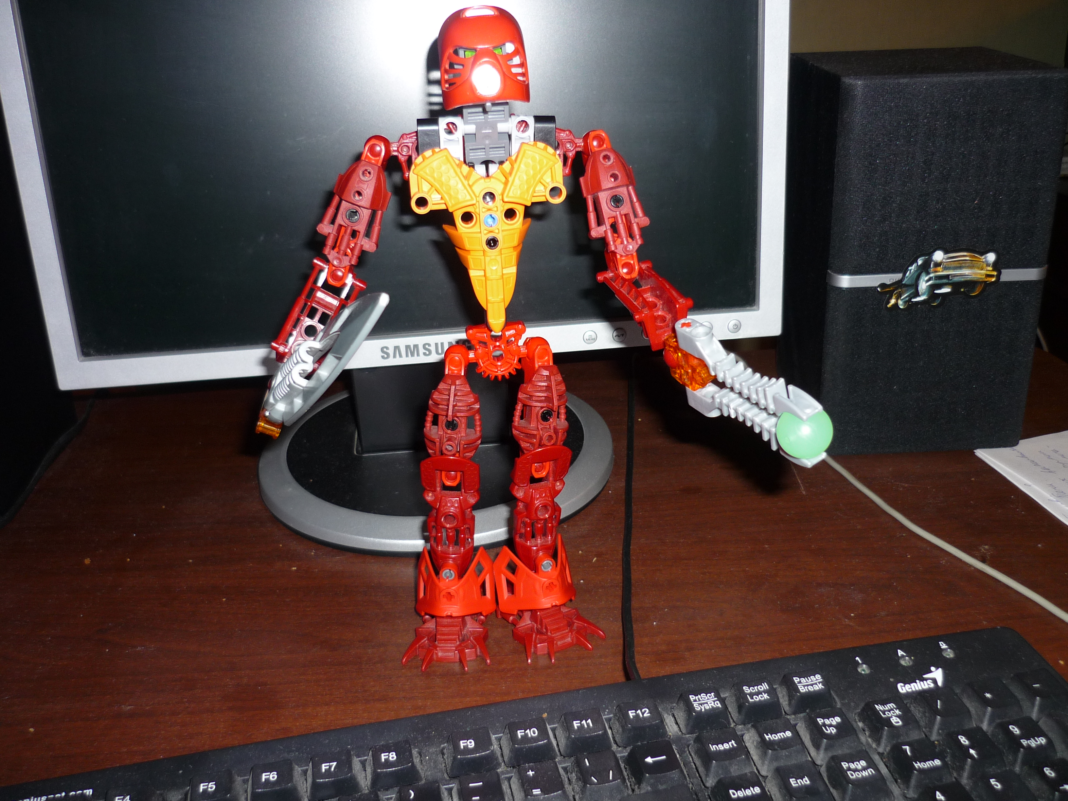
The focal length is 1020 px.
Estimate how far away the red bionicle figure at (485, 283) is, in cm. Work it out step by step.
Edge pixels: (772, 12), (513, 637)
Real size ≈ 24.0 cm
Size in pixels = sqrt((772 - 513)^2 + (637 - 12)^2) = 677 px
Depth = focal length * real size / size in pixels = 1020 * 24.0 / 677 = 36.2 cm
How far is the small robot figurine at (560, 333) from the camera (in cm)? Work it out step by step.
Edge pixels: (769, 4), (393, 555)
Real size ≈ 23.7 cm
Size in pixels = sqrt((769 - 393)^2 + (555 - 4)^2) = 667 px
Depth = focal length * real size / size in pixels = 1020 * 23.7 / 667 = 36.2 cm
